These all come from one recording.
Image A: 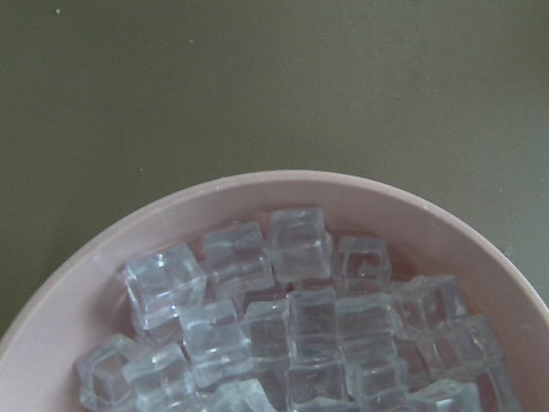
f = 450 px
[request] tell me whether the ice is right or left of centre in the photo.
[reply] Left.
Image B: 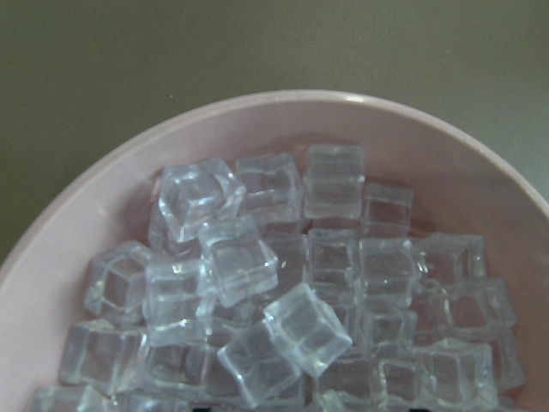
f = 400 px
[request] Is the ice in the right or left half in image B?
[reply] Left.
